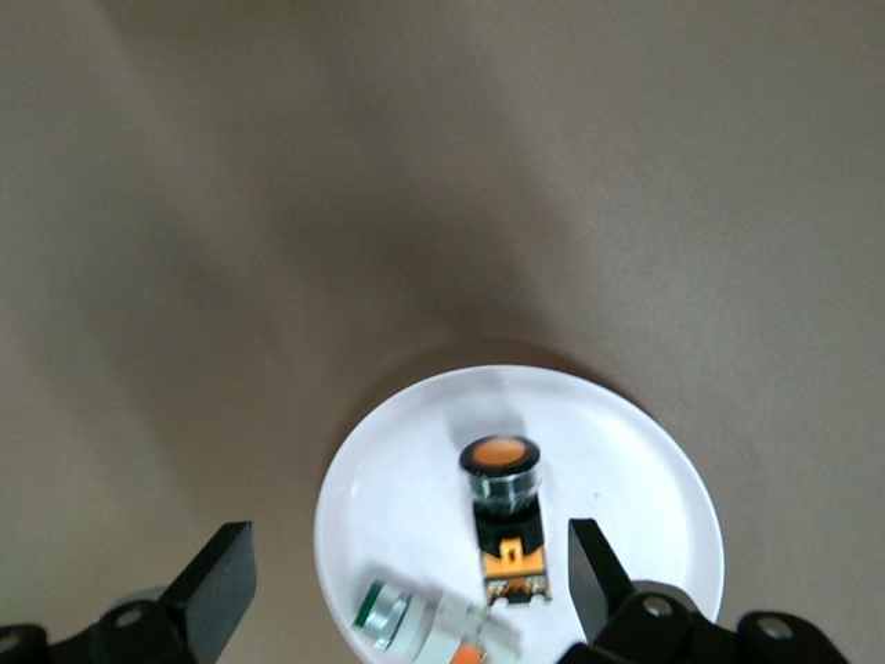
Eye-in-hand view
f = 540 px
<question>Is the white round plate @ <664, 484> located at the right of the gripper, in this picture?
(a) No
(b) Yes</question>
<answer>(b)</answer>
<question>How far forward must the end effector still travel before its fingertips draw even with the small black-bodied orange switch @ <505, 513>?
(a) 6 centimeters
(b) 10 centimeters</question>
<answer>(a)</answer>
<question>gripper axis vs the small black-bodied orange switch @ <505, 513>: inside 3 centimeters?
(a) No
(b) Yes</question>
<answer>(a)</answer>
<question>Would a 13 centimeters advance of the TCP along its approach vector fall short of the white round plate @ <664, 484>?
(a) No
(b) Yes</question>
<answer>(a)</answer>
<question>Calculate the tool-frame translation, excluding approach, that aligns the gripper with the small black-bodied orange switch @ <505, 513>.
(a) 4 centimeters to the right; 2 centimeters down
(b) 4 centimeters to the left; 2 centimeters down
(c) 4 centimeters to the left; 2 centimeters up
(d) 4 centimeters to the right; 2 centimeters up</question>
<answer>(a)</answer>
